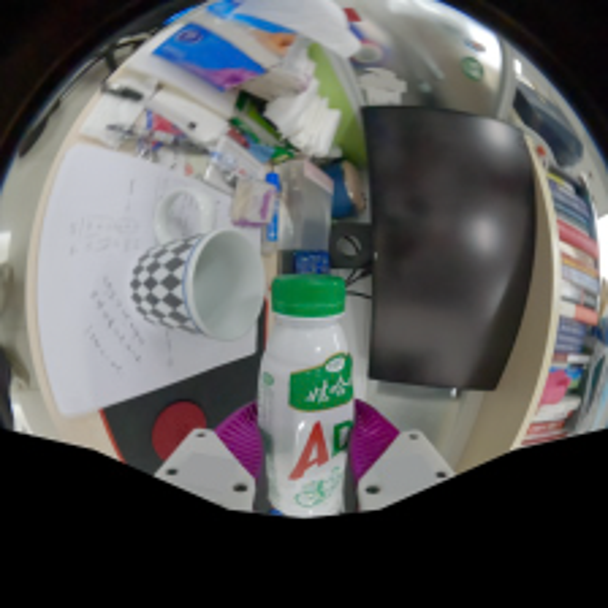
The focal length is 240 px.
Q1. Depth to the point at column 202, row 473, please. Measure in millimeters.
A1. roughly 62 mm

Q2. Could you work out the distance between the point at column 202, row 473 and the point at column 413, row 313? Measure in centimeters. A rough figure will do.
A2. roughly 43 cm

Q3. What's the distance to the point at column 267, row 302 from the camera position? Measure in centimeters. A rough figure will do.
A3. roughly 38 cm

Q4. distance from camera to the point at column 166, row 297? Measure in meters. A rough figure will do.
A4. roughly 0.13 m

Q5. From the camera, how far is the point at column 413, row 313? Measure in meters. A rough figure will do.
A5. roughly 0.41 m

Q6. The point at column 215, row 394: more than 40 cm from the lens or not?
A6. no

